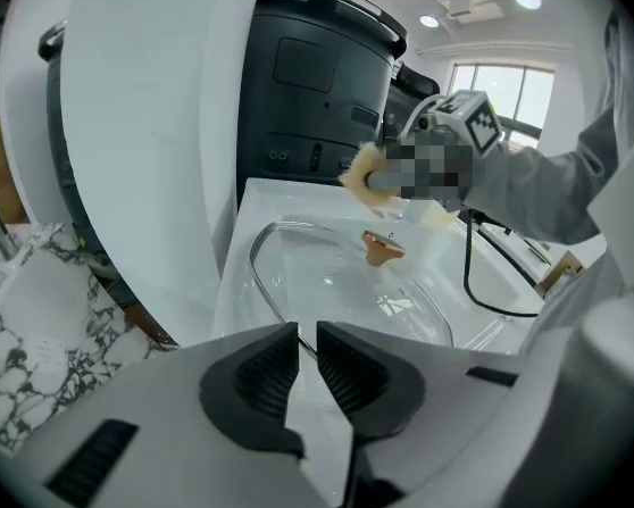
Prompt: pixel (x=335, y=174) vs pixel (x=289, y=247), which is further away
Response: Pixel (x=335, y=174)

Prompt: Please verify whether the lens is less than 0.18 meters from pixel (x=166, y=283). Return a boolean.
Response: False

Prompt: What's the z-distance of the white basin at (x=273, y=200) from the camera (meters)?
Response: 0.33 meters

Prompt: Okay, pixel (x=192, y=290) versus pixel (x=393, y=251): which one's closer to the camera?
Response: Pixel (x=393, y=251)

Prompt: distance from pixel (x=192, y=290) to the white basin at (x=273, y=200) (meters)?
Response: 0.24 meters

Prompt: Give me the direct distance from pixel (x=335, y=174) to pixel (x=163, y=122). Measure in meters.
Response: 0.50 meters

